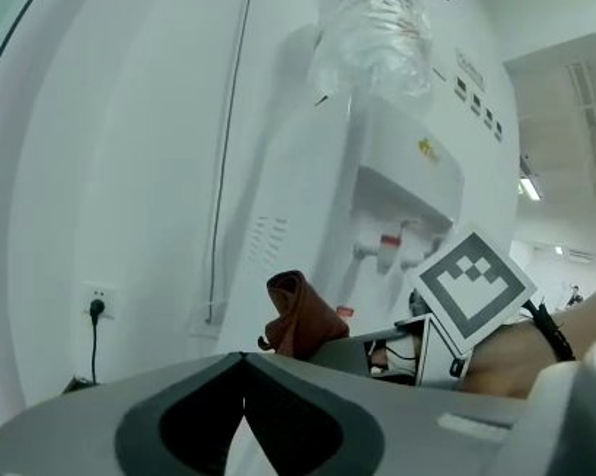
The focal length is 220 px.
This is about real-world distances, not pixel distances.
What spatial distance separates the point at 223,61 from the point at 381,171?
1.488 ft

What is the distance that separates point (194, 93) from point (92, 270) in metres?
0.476

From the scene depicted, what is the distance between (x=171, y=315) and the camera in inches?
17.62

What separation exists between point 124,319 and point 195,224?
300mm

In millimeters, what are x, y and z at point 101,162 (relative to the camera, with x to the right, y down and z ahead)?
(-417, -177, 347)

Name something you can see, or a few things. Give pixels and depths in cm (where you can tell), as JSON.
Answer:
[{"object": "wall socket", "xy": [95, 306], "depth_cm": 36.2}, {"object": "cloth", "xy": [300, 312]}, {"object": "dispenser", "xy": [404, 207], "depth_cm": 30.5}]

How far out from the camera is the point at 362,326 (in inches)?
12.84

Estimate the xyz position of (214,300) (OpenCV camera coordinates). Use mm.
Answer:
(-193, 151, 484)

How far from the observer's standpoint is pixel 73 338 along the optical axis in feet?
1.148

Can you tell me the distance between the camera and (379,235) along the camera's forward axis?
0.303 m

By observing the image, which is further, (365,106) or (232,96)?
(232,96)

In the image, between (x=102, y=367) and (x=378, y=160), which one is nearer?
(x=378, y=160)

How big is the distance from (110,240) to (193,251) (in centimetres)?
19.7

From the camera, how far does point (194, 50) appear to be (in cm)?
39.1

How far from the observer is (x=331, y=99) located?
0.896 feet

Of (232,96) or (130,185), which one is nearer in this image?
(130,185)

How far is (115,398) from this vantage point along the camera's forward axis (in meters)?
0.046

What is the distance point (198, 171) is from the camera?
43.5cm
